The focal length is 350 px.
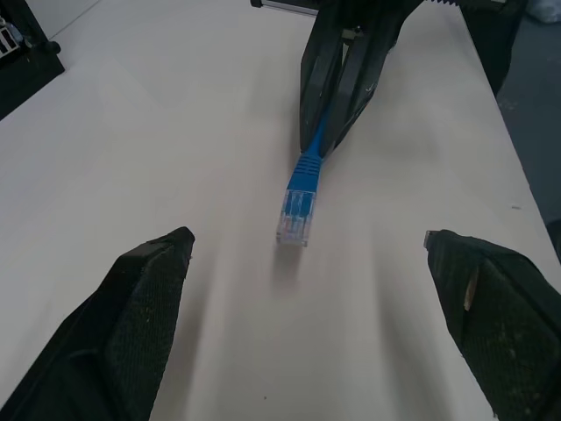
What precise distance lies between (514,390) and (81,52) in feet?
1.210

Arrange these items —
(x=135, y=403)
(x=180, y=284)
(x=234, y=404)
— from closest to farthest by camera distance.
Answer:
(x=135, y=403) < (x=180, y=284) < (x=234, y=404)

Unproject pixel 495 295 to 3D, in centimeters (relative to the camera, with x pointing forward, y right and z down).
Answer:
(6.9, 4.3, 1.7)

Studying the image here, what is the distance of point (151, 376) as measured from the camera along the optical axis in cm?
7.2

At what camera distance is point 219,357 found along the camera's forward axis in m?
0.130

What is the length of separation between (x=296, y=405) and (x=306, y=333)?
2.5cm

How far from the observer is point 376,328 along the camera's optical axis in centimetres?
13.2

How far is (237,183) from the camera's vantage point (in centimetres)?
18.4

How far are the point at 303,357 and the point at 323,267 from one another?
0.126 ft

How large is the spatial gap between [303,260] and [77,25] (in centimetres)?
34.6

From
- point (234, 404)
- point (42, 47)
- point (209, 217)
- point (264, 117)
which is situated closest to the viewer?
point (234, 404)

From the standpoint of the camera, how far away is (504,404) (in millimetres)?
67

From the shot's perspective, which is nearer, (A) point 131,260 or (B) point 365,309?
(A) point 131,260

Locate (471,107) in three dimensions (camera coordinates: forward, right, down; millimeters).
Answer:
(214, 119, -65)

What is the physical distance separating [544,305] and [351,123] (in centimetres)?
9.9

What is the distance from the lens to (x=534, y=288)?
0.212 ft

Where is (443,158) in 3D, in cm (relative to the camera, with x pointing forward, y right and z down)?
(18.7, 8.8, -2.9)

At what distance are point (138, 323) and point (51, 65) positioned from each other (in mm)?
291

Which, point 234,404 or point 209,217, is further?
point 209,217

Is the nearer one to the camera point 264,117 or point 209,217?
point 209,217

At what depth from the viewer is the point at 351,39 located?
0.148 meters

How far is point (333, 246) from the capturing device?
156 mm

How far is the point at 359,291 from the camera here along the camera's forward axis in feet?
0.466
